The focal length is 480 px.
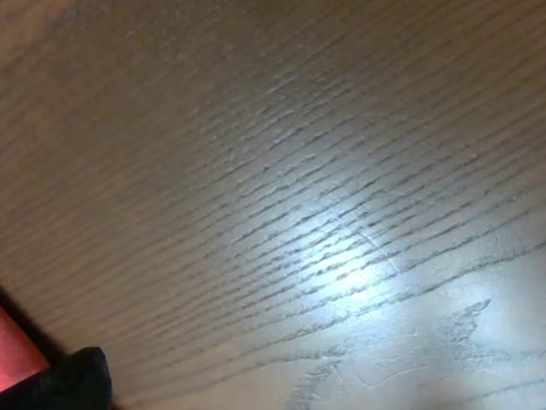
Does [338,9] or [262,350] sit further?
[262,350]

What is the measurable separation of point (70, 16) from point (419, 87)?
12.7cm

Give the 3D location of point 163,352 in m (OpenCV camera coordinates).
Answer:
(-0.053, 0.072, 0.242)

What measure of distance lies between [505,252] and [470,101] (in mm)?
67

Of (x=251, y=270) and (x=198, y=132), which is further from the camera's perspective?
(x=251, y=270)

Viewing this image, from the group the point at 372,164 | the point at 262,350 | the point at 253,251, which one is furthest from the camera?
the point at 262,350

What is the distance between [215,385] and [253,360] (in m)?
0.03

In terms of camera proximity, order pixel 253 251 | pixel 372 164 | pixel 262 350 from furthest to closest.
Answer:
pixel 262 350 → pixel 253 251 → pixel 372 164

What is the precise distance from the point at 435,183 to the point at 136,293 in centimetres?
14.4

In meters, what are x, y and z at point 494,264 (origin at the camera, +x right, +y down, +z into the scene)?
(0.094, 0.025, 0.190)

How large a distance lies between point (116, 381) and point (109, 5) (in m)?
0.18

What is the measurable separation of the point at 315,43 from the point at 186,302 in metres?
0.13

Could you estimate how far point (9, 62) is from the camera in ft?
0.63

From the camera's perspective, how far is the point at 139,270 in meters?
0.22

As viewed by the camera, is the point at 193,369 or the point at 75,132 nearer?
the point at 75,132

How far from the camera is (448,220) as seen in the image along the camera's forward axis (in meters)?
0.19

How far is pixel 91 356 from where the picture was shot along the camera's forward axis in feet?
0.32

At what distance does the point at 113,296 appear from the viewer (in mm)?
232

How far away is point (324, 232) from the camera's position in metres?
0.20

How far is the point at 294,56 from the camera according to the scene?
0.562 ft

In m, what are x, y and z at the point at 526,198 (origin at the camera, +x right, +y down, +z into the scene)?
(0.100, -0.003, 0.176)

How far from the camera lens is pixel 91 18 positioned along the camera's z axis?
180mm

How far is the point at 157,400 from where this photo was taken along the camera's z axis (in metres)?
0.26
